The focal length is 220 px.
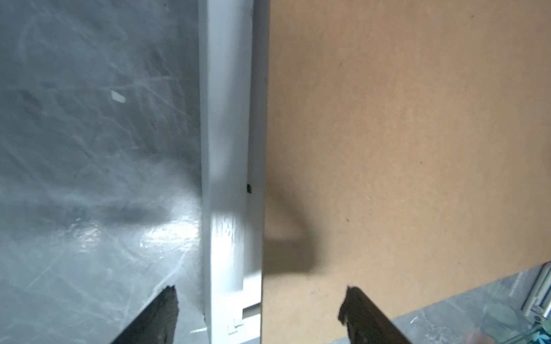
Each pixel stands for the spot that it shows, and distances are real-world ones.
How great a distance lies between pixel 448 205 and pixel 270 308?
115 millimetres

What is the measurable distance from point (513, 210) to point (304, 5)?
19.7 cm

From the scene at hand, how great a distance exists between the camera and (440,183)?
12.7 cm

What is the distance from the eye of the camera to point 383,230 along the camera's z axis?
12.0cm

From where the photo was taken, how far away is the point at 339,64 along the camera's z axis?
8.9cm

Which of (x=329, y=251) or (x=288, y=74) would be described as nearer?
(x=288, y=74)

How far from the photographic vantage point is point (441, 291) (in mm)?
156

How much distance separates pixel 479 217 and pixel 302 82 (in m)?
0.151

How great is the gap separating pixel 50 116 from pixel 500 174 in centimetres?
24.2

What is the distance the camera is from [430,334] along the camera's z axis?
12.04 inches

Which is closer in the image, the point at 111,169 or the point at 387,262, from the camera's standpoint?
the point at 111,169

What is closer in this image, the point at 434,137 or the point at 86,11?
the point at 86,11

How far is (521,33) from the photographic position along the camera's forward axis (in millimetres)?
123

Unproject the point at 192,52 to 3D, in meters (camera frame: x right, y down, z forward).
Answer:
(-0.039, -0.052, 0.103)

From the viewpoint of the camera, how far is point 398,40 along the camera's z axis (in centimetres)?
9.6

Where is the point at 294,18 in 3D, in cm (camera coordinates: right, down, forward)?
(0.6, -5.0, 7.8)

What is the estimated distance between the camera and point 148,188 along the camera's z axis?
0.363 feet
